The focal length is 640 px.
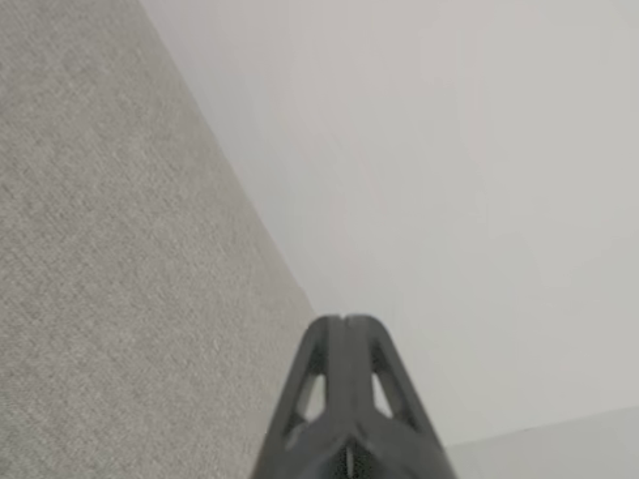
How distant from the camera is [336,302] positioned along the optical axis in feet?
2.375

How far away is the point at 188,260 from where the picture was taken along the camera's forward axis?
0.312 meters

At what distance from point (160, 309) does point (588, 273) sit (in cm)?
51.8

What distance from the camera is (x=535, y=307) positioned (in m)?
0.697

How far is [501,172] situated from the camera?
1.970ft

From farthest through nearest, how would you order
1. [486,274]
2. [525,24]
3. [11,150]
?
[486,274] > [525,24] > [11,150]

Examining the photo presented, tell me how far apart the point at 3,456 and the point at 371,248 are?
515 millimetres

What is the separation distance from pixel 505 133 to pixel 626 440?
0.493 m

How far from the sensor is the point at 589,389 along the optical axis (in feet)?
2.522

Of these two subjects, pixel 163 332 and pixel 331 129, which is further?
pixel 331 129

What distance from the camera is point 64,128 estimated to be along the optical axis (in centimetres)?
25.6

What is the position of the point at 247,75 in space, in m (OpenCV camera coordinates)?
(-0.065, -0.148, 0.571)

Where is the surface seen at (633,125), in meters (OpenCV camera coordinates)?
(0.274, -0.101, 0.550)

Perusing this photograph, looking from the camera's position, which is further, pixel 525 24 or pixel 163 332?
pixel 525 24

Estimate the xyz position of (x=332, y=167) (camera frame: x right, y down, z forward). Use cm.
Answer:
(1.1, -7.1, 62.0)

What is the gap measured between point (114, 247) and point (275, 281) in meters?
0.177

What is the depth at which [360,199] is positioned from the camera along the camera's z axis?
2.097 feet

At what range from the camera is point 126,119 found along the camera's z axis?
30.4cm

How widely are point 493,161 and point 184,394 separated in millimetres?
414

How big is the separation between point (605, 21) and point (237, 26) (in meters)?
0.301

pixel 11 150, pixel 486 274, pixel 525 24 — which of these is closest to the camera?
pixel 11 150

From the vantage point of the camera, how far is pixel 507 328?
0.723 metres
